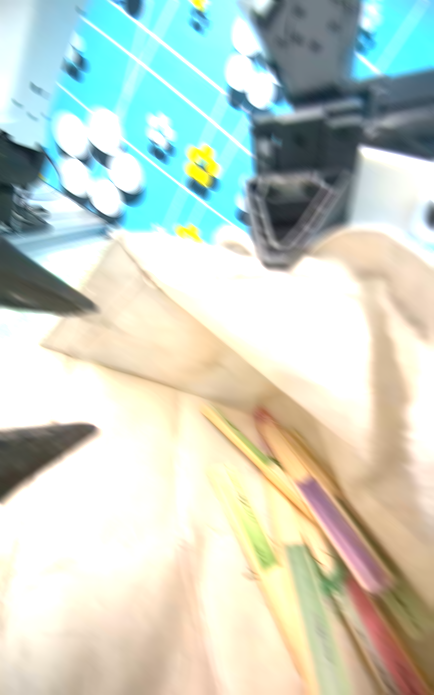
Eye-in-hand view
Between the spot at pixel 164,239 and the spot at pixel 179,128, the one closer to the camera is the spot at pixel 164,239.
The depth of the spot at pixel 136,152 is 578 mm.
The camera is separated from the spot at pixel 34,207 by 464 mm.
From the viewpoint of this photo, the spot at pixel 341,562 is 217 mm away.
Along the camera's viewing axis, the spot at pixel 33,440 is 74 mm out.
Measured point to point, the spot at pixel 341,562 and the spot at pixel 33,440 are 263 mm apart.
